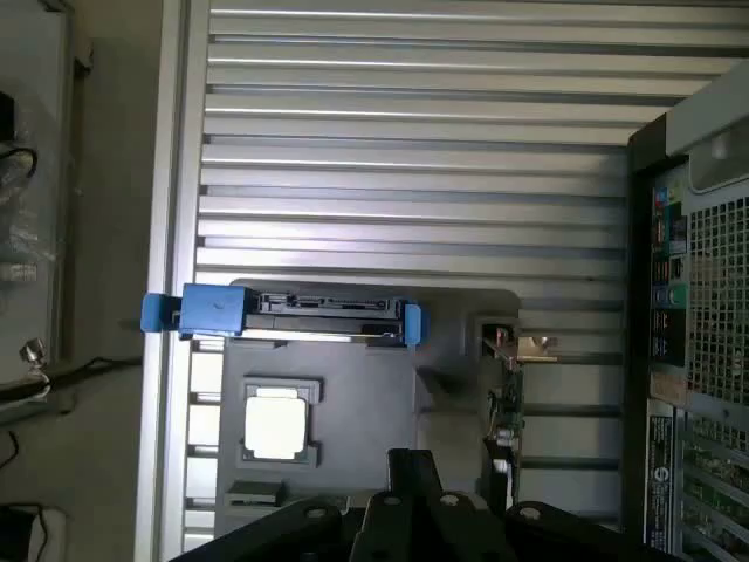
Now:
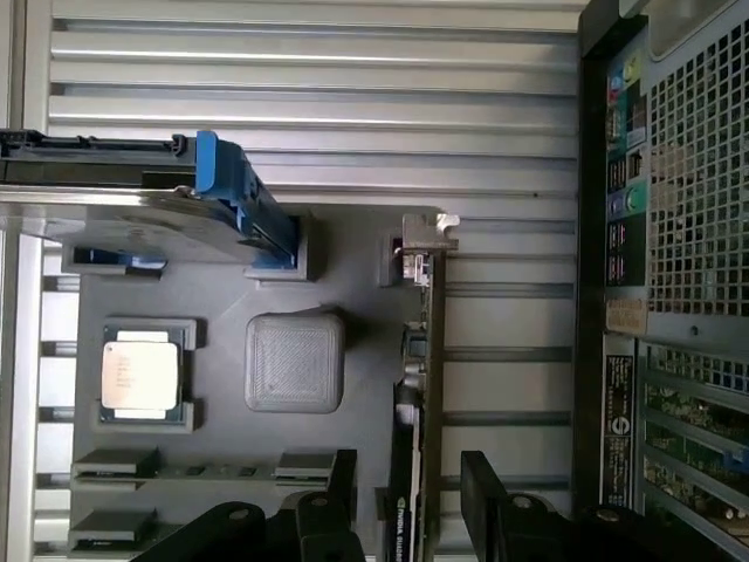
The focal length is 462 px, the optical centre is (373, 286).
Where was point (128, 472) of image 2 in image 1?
[268, 501]
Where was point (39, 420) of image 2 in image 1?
[188, 455]
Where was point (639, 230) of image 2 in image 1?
[680, 321]
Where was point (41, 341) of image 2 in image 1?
[190, 392]
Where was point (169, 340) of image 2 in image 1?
[297, 396]
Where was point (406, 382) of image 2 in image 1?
[499, 442]
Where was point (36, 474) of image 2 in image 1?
[185, 498]
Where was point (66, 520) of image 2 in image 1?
[210, 536]
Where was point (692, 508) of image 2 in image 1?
[721, 546]
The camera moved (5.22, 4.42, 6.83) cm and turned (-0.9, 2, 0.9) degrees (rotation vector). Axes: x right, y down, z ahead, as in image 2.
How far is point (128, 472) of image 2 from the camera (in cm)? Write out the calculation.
Match in image 1: (268, 501)
Lens distortion: small
Corrected for the turn = (268, 501) rotated by (0.9, -2, -0.9) degrees = (255, 496)
Shift in x = 255 - 128 = 127 px
Pixels from centre = 255 - 373 = -118 px
Depth = (focal length · move right - pixels from centre · move ahead) / shift = (462 · 5.22 - (-118) · 6.83) / 127 = (2411.64 - (-805.94)) / 127 = 3217.58 / 127 = 25.3 cm
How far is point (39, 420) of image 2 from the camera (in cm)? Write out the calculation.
Match in image 1: (188, 455)
Lens distortion: small
Corrected for the turn = (188, 455) rotated by (0.9, -2, -0.9) degrees = (173, 452)
Shift in x = 173 - 39 = 134 px
Pixels from centre = 173 - 373 = -200 px
Depth = (focal length · move right - pixels from centre · move ahead) / shift = (462 · 5.22 - (-200) · 6.83) / 134 = (2411.64 - (-1366)) / 134 = 3777.64 / 134 = 28.2 cm
